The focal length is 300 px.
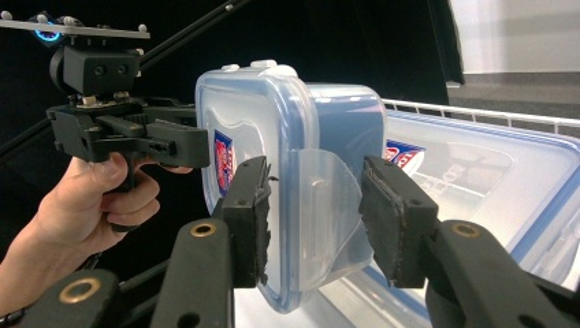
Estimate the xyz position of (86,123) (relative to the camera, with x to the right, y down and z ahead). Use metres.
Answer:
(-0.127, -0.025, 0.185)

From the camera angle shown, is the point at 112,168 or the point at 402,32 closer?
the point at 112,168

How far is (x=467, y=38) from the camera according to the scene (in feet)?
5.376

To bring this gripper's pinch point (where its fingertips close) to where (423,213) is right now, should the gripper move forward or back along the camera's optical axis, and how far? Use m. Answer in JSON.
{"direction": "back", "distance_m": 0.042}

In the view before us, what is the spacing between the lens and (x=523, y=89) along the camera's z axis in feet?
4.825

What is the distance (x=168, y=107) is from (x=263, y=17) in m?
1.124

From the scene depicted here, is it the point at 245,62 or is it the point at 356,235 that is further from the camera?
the point at 245,62

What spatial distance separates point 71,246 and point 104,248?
2.5 cm

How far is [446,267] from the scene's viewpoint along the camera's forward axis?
61 millimetres

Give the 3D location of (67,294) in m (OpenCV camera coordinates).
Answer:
(-0.037, 0.022, 0.050)

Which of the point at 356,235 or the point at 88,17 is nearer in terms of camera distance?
the point at 356,235

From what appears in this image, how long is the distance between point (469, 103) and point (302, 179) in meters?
1.812

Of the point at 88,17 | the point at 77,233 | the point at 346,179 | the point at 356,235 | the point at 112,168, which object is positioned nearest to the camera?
the point at 346,179

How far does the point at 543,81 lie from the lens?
144.1cm

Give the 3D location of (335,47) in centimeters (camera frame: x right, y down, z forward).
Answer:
(22.5, -56.7, 144.3)

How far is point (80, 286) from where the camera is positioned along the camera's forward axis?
51mm

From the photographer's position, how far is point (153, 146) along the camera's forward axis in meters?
0.178

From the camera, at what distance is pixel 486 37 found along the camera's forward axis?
1557mm

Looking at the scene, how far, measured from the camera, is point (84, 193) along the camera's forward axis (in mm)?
209

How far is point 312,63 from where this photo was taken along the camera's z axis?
1.431m

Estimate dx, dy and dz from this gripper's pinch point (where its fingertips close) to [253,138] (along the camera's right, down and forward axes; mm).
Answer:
(-24, -17, 15)

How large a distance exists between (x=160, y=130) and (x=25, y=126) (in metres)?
1.001

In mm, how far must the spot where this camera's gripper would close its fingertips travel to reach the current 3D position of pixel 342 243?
29

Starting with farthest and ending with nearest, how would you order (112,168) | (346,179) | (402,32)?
(402,32) → (112,168) → (346,179)

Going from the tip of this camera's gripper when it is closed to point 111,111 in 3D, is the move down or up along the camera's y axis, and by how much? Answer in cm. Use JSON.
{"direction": "up", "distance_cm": 4.5}

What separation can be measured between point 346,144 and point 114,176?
16.7 cm

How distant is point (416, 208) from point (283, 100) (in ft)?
0.159
